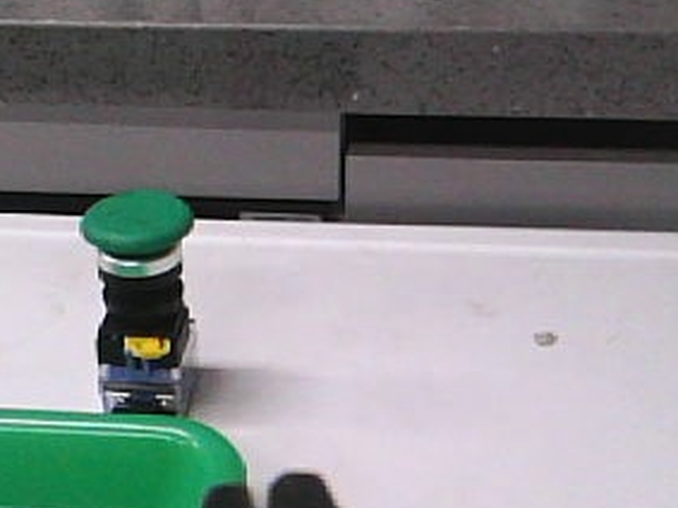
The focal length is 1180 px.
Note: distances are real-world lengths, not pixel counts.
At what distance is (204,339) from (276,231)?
0.307 ft

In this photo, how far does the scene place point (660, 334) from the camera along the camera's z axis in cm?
47.3

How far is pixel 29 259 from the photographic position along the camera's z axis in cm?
52.0

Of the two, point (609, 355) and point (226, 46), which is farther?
point (226, 46)

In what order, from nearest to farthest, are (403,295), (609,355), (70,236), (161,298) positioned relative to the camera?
1. (161,298)
2. (609,355)
3. (403,295)
4. (70,236)

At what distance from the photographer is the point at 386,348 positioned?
0.463 metres

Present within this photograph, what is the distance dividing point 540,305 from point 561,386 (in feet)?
0.181

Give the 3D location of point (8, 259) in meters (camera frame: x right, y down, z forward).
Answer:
(-0.148, 0.003, 0.520)

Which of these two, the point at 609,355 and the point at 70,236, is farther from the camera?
the point at 70,236

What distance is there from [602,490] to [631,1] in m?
0.235

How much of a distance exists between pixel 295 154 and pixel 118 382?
0.588 ft

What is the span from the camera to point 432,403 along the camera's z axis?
0.432 metres

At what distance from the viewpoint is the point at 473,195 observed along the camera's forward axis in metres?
0.552

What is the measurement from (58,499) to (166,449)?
0.129ft

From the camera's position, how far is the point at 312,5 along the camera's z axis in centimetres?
52.7

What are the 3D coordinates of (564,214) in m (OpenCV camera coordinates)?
(0.103, -0.018, 0.554)

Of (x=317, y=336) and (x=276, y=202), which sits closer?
(x=317, y=336)

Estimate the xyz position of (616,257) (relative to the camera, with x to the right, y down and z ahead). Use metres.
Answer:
(0.121, 0.002, 0.525)

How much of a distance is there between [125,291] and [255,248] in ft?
0.471

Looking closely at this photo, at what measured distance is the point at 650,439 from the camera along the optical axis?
0.416m

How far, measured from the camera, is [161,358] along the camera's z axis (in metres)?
0.399

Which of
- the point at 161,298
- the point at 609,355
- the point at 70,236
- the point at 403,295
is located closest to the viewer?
the point at 161,298

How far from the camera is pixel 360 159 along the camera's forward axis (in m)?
0.547
